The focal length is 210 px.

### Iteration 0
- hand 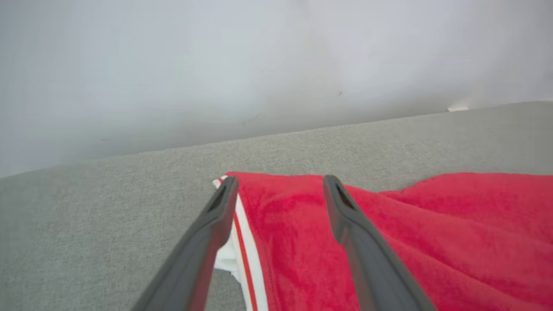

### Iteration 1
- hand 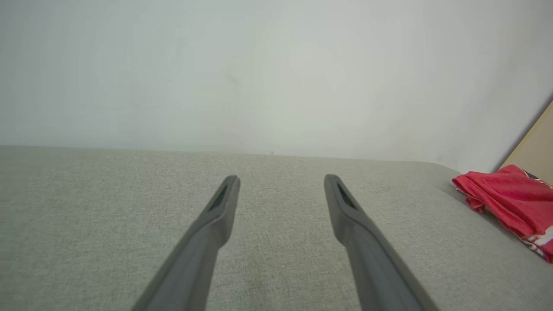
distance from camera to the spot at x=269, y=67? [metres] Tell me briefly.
About 0.484 m.
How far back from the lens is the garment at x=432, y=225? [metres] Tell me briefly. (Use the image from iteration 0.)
Somewhere near 0.180 m.
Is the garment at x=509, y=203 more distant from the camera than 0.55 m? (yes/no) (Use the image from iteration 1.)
no
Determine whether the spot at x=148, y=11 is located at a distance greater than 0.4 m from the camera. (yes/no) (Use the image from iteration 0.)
no
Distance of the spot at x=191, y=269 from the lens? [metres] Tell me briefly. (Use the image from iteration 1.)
Roughly 0.062 m.
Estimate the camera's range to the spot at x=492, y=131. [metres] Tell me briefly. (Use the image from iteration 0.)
Maybe 0.318 m.
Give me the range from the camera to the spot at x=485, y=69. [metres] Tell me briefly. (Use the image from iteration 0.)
0.466 m from the camera.
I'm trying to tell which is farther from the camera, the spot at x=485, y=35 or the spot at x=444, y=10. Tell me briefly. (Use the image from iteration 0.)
I'd go with the spot at x=485, y=35.
